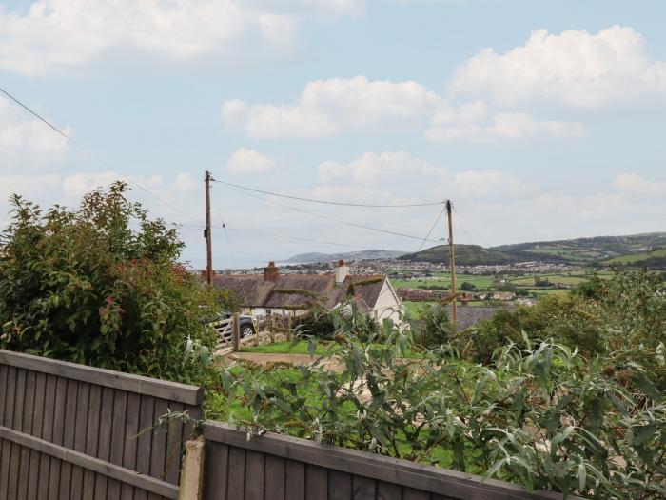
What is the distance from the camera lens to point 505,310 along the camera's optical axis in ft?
73.2

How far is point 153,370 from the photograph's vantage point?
190 inches

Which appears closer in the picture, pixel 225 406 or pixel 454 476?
pixel 454 476

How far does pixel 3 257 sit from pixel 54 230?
1.71 feet

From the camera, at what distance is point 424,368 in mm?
2633

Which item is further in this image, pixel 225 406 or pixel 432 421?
pixel 225 406

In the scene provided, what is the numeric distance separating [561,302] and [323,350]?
1944cm

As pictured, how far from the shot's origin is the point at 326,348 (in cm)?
279

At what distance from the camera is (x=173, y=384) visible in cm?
340

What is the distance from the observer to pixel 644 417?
208 cm

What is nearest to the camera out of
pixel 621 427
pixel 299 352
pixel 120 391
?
pixel 621 427

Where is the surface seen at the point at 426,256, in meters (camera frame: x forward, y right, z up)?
(35.84, 5.73, -0.41)

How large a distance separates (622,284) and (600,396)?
5.99 meters

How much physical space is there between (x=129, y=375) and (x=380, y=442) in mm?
1870

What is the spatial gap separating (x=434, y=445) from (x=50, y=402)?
322 cm

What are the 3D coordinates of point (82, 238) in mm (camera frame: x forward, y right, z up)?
(5055, -2160, 98)

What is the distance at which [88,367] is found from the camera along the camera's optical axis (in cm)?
409

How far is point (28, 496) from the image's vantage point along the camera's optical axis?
4.66 m

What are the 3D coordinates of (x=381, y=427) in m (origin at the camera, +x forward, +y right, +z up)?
(2.63, 0.22, -0.79)

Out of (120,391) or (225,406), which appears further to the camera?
(225,406)

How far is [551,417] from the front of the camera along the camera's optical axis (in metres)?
2.12

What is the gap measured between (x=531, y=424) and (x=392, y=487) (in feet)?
2.09

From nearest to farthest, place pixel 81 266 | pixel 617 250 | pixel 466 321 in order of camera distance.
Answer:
pixel 81 266, pixel 466 321, pixel 617 250
